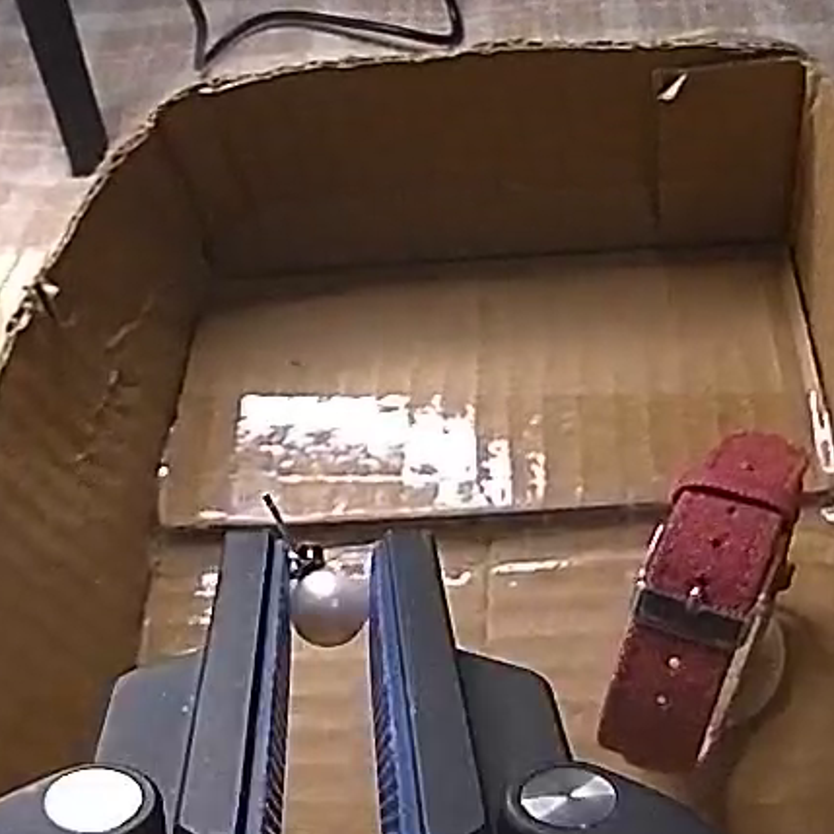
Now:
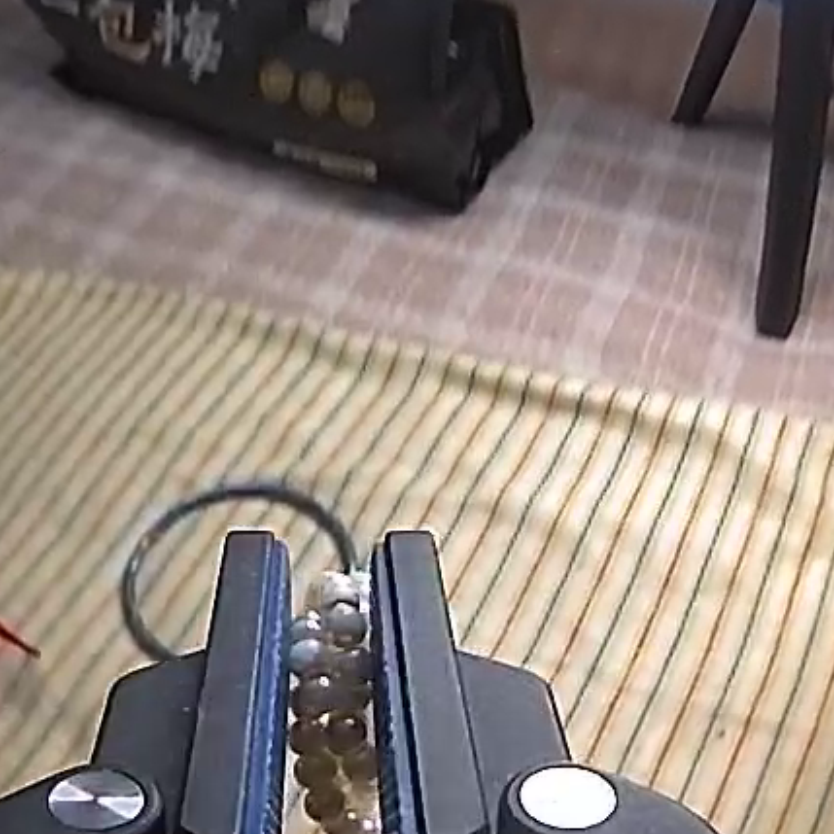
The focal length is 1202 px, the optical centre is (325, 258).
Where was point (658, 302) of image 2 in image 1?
out of view
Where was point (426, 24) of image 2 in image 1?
out of view
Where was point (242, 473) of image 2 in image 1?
out of view
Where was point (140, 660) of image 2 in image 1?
out of view
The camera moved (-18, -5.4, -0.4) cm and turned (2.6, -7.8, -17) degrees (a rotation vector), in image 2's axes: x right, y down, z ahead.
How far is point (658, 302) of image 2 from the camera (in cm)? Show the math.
Same point in image 1: out of view, so can't triangulate
Estimated depth ≈ 42.0 cm
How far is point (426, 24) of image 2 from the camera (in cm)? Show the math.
Same point in image 1: out of view, so can't triangulate
Estimated depth ≈ 42.3 cm
